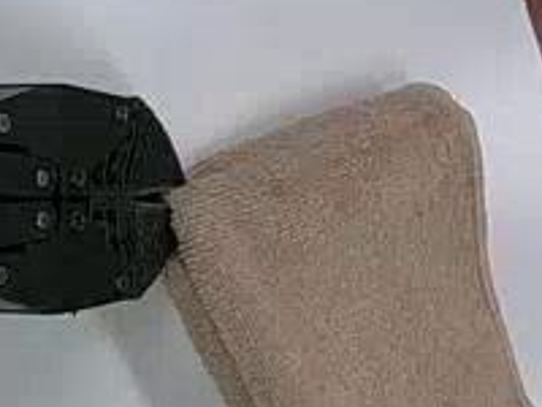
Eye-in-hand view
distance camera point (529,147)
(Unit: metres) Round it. 0.42 metres from the camera.
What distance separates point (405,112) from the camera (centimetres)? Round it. The camera is 28 centimetres from point (405,112).
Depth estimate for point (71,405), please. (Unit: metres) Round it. Its depth is about 0.19 metres.
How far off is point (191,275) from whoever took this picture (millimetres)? Point (191,275) sits about 208 millimetres away.
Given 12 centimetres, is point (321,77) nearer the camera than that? No
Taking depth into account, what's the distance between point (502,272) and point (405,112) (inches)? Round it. That's roughly 6 inches.
